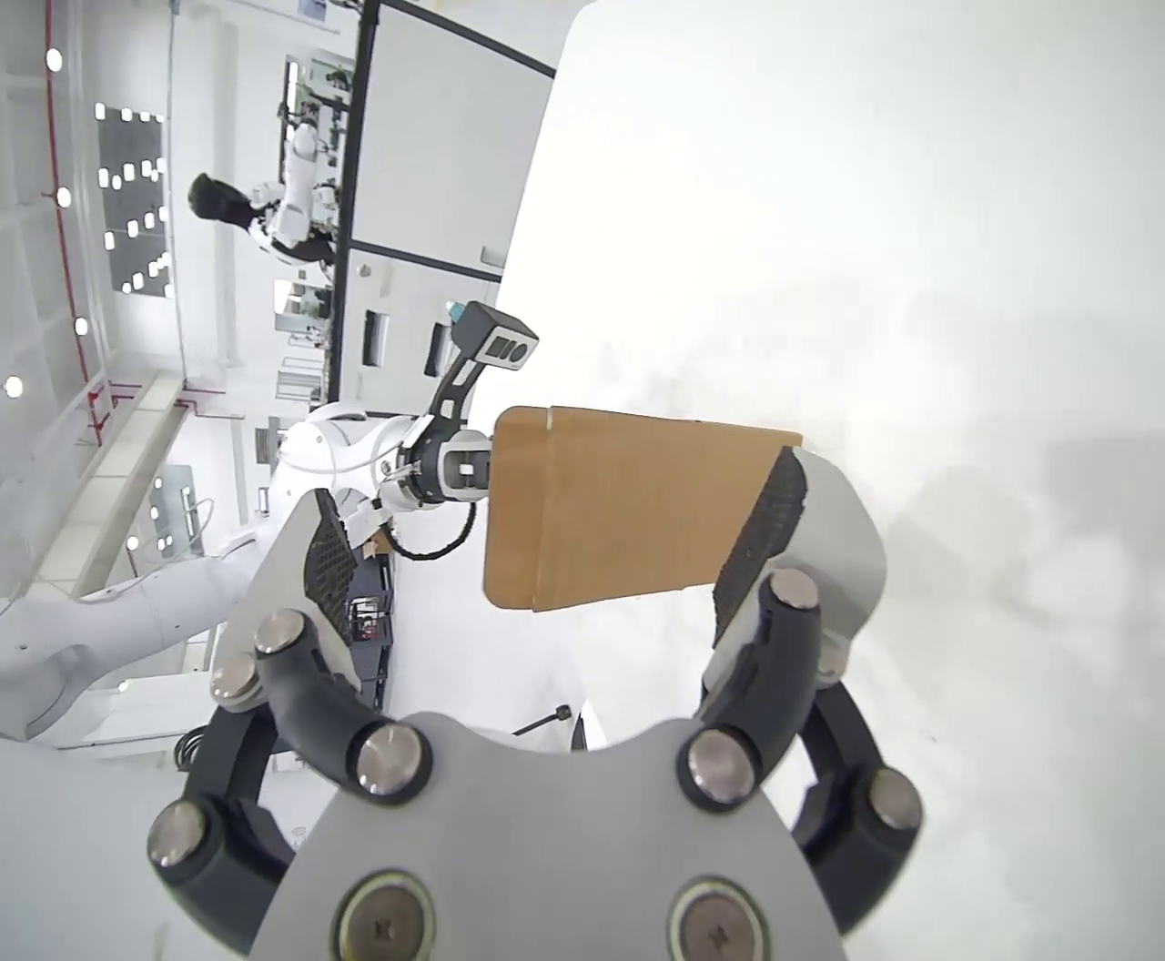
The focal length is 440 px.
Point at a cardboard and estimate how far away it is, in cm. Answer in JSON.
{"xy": [604, 505], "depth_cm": 17.3}
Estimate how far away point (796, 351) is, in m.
0.24
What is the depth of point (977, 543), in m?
0.16
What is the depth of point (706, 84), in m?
0.30
